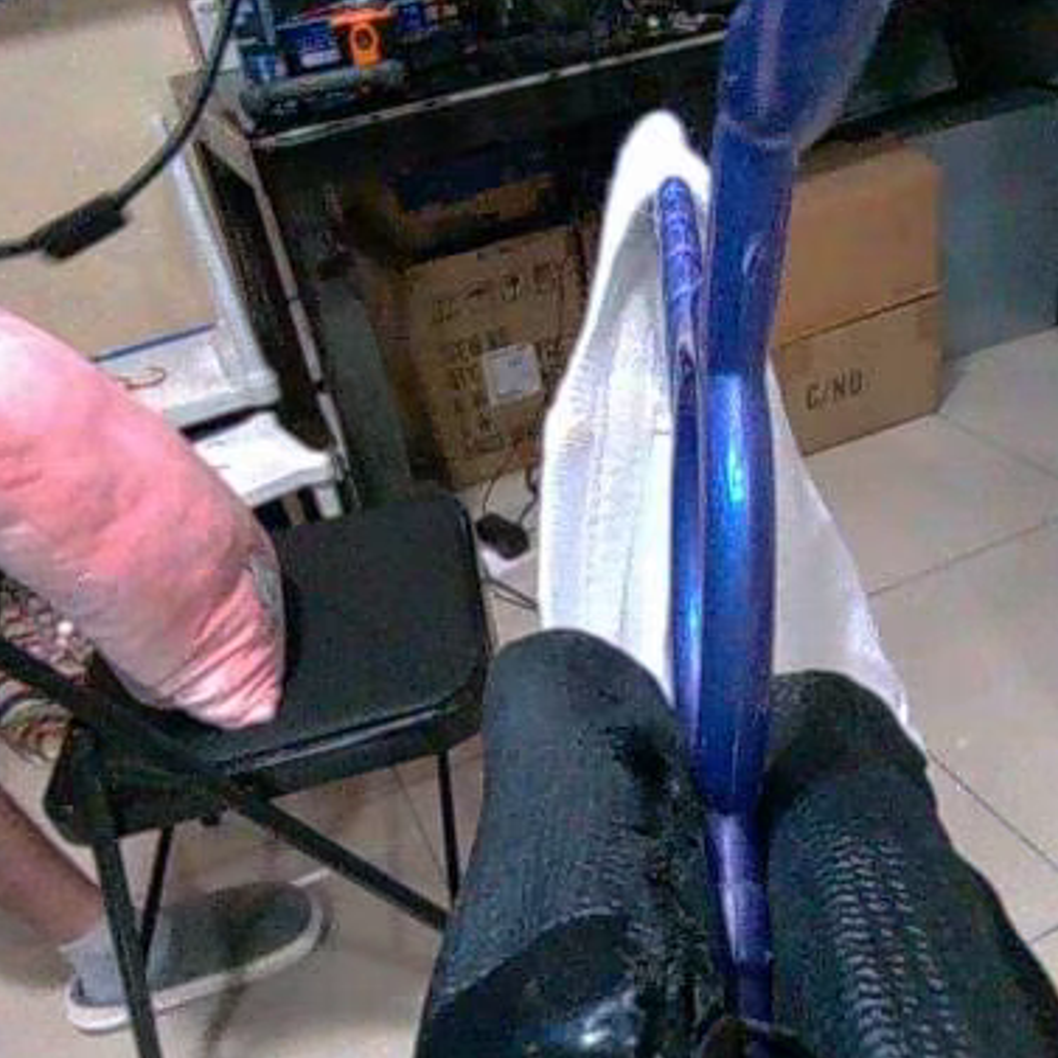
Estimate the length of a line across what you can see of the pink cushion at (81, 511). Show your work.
True size ~ 16.1 cm
Edge pixels: (21, 583), (159, 420)
Size in the image = sqrt((159 - 21)**2 + (583 - 420)**2) = 214 px
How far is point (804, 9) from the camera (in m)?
0.062
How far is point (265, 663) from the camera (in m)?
0.942
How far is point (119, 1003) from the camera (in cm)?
114.5
